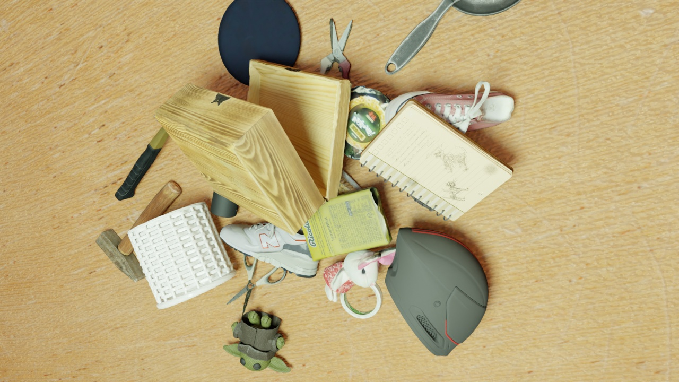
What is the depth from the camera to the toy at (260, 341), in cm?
115.9
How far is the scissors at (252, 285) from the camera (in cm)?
114.4
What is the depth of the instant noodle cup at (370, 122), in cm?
94.7
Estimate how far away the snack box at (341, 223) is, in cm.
98.0
